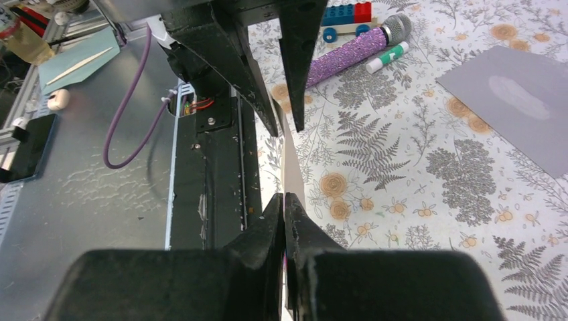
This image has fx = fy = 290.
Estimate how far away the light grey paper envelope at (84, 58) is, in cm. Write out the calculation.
True size ≈ 22.0 cm
Edges: (40, 84), (116, 41)
Size in the image = √((116 - 40)² + (84 - 41)²) = 87 px
Depth = focal length × true size / size in the image = 290 × 22.0 / 87 = 73.3 cm
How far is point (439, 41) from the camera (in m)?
0.523
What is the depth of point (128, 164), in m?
0.546
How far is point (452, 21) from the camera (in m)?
0.538
